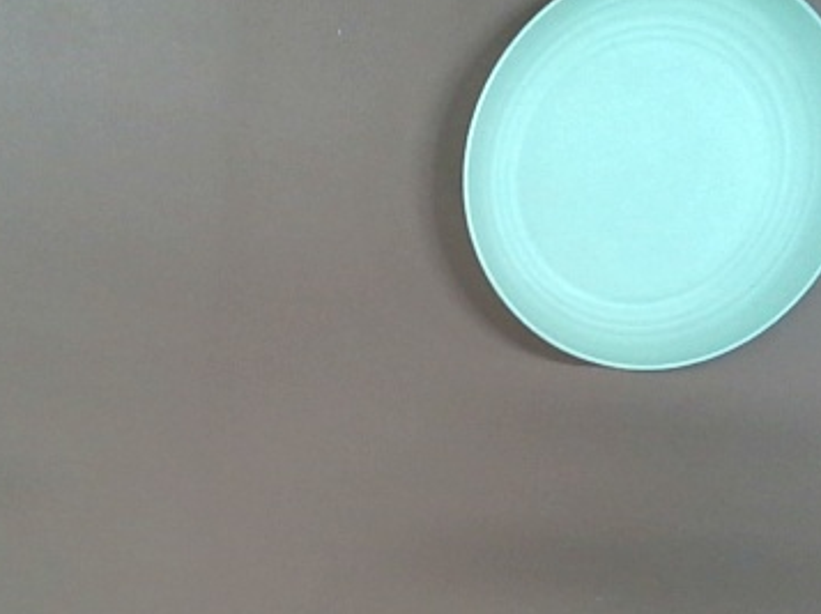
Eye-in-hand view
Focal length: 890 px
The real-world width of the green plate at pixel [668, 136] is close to 0.229 m.
